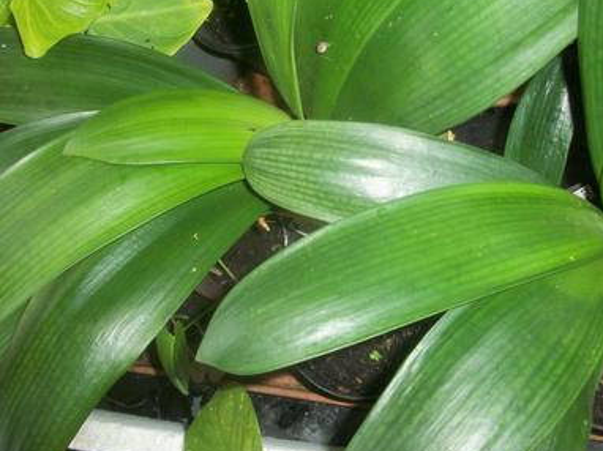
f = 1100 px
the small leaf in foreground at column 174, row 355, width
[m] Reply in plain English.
From the image, the width of the small leaf in foreground at column 174, row 355 is estimated at 0.022 m.

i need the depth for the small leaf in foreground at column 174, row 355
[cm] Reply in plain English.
Along the camera's viewing axis, the small leaf in foreground at column 174, row 355 is 82.2 cm out.

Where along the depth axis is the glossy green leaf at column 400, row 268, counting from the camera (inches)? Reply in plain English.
Relative to the camera, the glossy green leaf at column 400, row 268 sits at a depth of 25.5 in.

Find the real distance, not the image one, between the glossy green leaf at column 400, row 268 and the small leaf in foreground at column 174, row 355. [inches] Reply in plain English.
The vector from the glossy green leaf at column 400, row 268 to the small leaf in foreground at column 174, row 355 has a length of 10.0 in.

